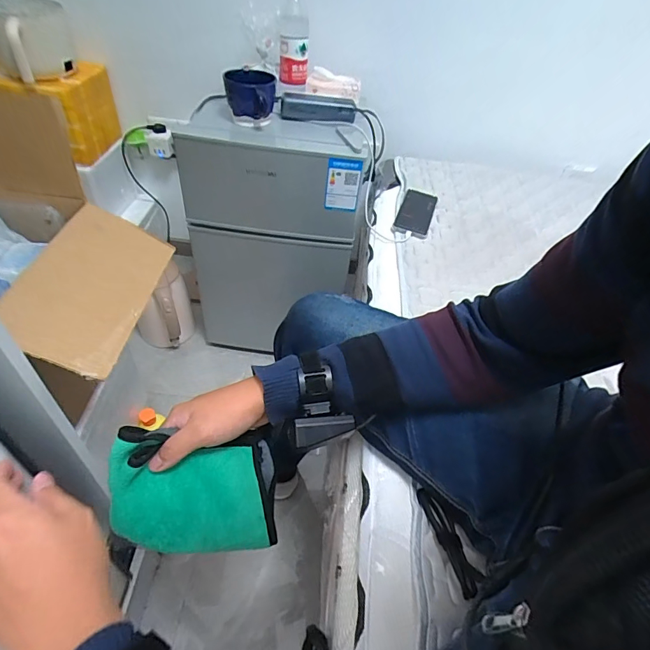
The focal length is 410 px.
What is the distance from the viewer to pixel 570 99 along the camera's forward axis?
3.589 feet

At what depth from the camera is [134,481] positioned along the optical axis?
0.411 meters

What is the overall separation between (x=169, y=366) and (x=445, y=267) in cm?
81.8

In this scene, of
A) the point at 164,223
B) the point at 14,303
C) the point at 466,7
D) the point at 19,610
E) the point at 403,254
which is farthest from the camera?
the point at 164,223

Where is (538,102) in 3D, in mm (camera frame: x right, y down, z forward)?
(559, -584, 1084)

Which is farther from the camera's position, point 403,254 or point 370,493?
point 403,254

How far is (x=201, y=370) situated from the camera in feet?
3.989

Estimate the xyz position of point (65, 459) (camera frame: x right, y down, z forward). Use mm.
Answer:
(-288, 149, 458)

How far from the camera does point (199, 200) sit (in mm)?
902

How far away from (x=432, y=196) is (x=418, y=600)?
83.9 cm

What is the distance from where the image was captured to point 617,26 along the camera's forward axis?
1.012 meters

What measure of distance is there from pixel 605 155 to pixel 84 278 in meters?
1.373

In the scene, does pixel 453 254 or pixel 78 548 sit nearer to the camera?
pixel 78 548

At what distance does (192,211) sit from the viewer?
36.61 inches

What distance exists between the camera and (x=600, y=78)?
108.7 centimetres

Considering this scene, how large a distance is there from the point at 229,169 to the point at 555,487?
0.762m

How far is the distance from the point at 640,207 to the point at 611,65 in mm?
1106

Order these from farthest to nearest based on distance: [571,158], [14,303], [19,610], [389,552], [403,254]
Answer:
1. [571,158]
2. [403,254]
3. [389,552]
4. [14,303]
5. [19,610]

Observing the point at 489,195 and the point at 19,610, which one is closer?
the point at 19,610

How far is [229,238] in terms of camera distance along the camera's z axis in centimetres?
98.1

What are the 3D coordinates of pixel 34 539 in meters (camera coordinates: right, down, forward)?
(-0.206, 0.152, 0.292)

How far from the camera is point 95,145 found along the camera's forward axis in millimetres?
1202

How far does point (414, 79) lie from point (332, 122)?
0.898 ft
